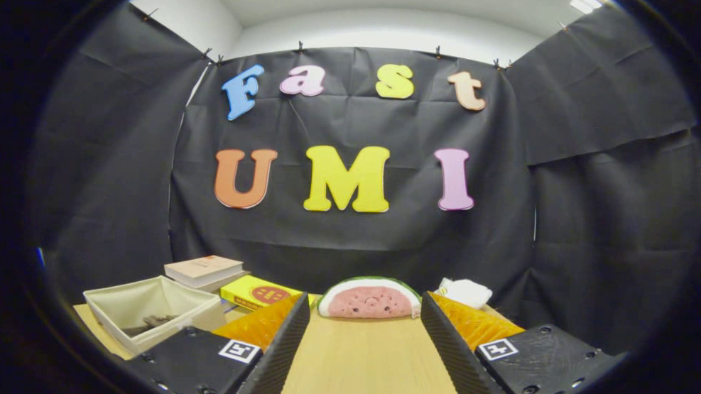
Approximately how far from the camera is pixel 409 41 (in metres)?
0.998

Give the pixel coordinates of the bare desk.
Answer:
(365, 367)

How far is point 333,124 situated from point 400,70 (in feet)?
1.618

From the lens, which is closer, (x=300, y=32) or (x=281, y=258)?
(x=281, y=258)

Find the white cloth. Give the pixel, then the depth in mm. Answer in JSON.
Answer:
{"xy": [464, 291], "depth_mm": 533}

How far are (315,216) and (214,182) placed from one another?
1.886 ft

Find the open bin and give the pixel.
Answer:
[148,310]

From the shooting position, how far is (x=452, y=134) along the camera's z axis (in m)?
0.945

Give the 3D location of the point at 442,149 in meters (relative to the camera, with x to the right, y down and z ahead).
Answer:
(0.404, -0.243, 0.940)

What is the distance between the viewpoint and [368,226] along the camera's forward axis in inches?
36.26

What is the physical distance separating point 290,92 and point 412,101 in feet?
1.998

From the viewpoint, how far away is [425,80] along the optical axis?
3.225ft

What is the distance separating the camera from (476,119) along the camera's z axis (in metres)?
0.928

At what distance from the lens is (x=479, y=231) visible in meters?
0.879

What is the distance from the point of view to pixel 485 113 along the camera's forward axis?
3.017ft

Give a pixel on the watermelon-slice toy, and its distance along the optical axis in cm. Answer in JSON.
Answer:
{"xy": [369, 299], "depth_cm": 57.5}

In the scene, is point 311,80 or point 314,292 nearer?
point 314,292

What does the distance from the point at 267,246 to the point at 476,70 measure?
1.500m

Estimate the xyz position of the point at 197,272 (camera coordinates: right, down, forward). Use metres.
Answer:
(-0.495, 0.277, 0.568)

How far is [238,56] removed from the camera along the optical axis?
1.100 meters

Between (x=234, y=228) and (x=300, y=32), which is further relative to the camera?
(x=300, y=32)
